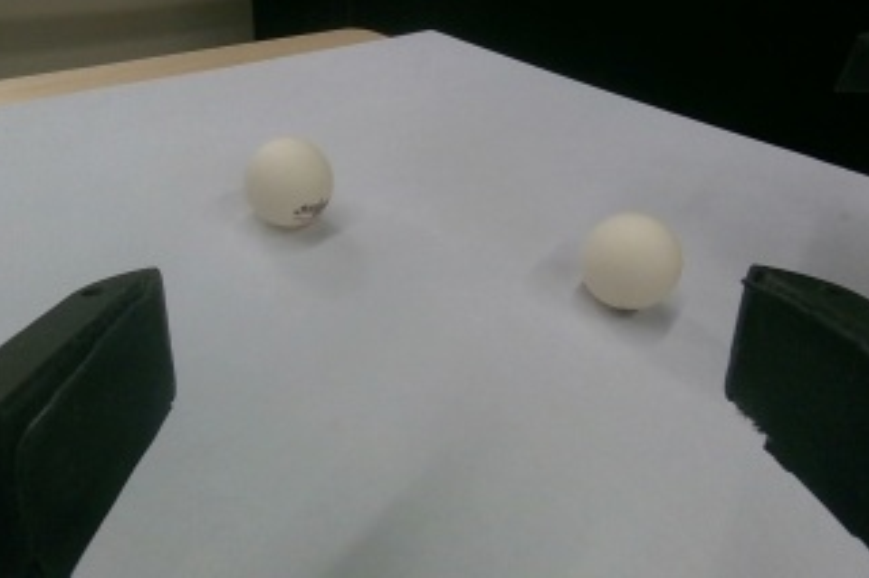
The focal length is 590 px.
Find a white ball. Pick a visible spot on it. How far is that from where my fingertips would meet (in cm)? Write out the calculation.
Where the fingertips would meet: pixel (439, 291), depth: about 11.4 cm
White ball: pixel (289, 169), depth: about 25.2 cm
Forward = object depth - fingertip depth = 25.2 - 11.4 = 13.8 cm
Right of the fingertips: about -5.2 cm
Down from the fingertips: about -4.3 cm
Total distance = sqrt(forward^2 + right^2 + down^2) = sqrt(13.8^2 + (-5.2)^2 + (-4.3)^2) = 15.4 cm
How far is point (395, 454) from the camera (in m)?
0.179
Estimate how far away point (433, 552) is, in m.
0.155
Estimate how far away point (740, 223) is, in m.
0.330
